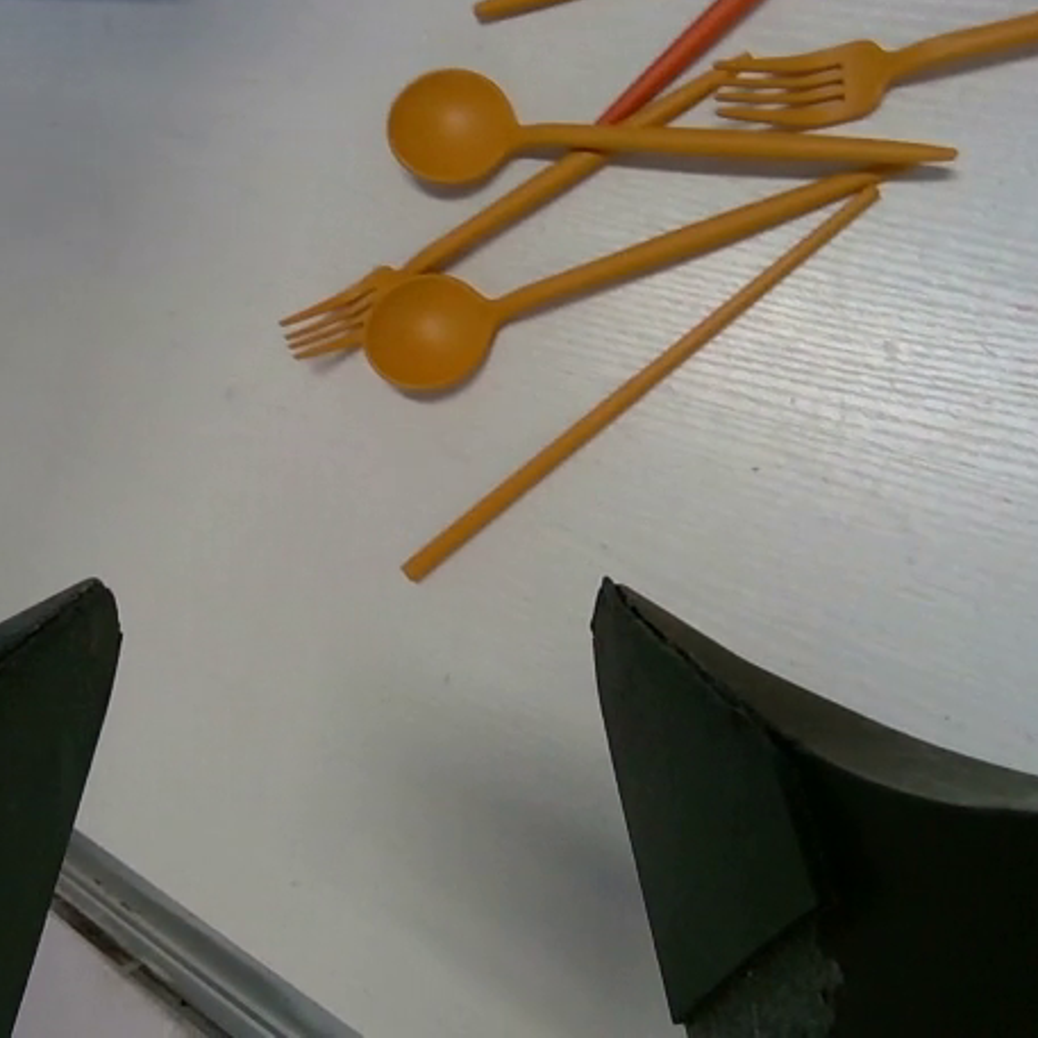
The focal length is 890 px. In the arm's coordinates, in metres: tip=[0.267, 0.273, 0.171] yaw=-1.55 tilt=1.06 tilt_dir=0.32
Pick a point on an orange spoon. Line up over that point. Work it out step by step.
Orange spoon: at (453, 128)
Spot straight below the gripper: (600, 603)
Error right in the image ≈ -0.043 m
Error up in the image ≈ 0.165 m
Image right, in the arm's axes = (cos(yaw), sin(yaw)) = (cos(-1.55), sin(-1.55)) = (0.021, -1.000)
Image up, in the arm's axes = (-sin(yaw), cos(yaw)) = (1.000, 0.021)
Move = error right * image right + error up * image up = -0.043 * (0.021, -1.000) + 0.165 * (1.000, 0.021) = (0.164, 0.046) m
Goal = tip + move = (0.267, 0.273) + (0.164, 0.046) = (0.431, 0.319) m
Distance to move = sqrt(0.164^2 + 0.046^2) = 0.170 m
Lined up already (within 0.02 m)? 0.170 >= 0.02, so no
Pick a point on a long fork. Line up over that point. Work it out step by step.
Long fork: at (832, 85)
Spot straight below the gripper: (600, 603)
Error right in the image ≈ 0.075 m
Error up in the image ≈ 0.153 m
Image right, in the arm's axes = (cos(yaw), sin(yaw)) = (cos(-1.55), sin(-1.55)) = (0.021, -1.000)
Image up, in the arm's axes = (-sin(yaw), cos(yaw)) = (1.000, 0.021)
Move = error right * image right + error up * image up = 0.075 * (0.021, -1.000) + 0.153 * (1.000, 0.021) = (0.155, -0.072) m
Goal = tip + move = (0.267, 0.273) + (0.155, -0.072) = (0.422, 0.201) m
Distance to move = sqrt(0.155^2 + (-0.072)^2) = 0.171 m
Lined up already (within 0.02 m)? 0.171 >= 0.02, so no
